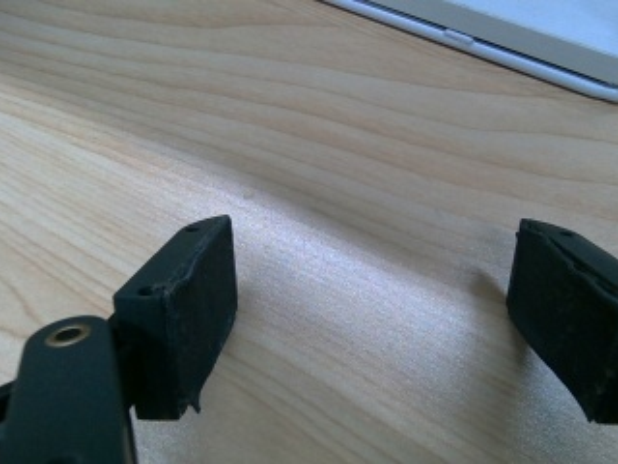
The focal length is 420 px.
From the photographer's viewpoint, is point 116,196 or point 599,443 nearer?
point 599,443

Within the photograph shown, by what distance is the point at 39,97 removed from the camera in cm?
14.4

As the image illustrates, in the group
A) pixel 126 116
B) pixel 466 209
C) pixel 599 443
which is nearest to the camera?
pixel 599 443

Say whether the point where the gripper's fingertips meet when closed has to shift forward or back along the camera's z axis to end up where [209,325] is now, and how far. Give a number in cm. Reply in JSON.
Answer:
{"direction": "back", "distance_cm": 3.4}

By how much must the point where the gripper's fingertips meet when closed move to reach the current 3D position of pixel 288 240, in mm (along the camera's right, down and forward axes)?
(-22, -4, 2)

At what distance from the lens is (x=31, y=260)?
11.6 cm

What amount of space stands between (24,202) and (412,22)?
0.137m

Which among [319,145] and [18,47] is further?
[18,47]

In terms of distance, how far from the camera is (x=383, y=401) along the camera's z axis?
3.67 inches

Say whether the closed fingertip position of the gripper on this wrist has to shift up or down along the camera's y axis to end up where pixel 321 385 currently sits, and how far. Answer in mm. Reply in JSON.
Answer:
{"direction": "down", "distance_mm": 29}

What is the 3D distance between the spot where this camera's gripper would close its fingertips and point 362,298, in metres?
0.013

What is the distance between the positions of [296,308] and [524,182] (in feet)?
0.246

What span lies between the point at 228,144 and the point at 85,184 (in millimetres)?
43

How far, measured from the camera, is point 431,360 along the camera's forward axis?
3.81 inches

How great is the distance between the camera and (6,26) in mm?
162

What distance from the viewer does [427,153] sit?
0.125 m

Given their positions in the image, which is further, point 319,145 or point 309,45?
point 309,45

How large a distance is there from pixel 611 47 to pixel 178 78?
138 millimetres

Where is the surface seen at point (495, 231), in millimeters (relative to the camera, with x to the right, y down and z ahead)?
(51, 0, 111)

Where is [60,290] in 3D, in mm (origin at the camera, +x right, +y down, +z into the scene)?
(-63, 15, 111)

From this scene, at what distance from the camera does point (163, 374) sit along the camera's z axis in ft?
0.215

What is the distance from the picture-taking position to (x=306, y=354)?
0.326 ft

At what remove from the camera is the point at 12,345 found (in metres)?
0.105

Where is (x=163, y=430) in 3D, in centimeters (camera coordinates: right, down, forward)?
(-3.1, 4.3, 9.3)

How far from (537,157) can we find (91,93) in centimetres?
14.5

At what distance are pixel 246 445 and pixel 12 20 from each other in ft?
0.571

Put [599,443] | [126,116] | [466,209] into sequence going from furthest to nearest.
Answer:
[126,116]
[466,209]
[599,443]
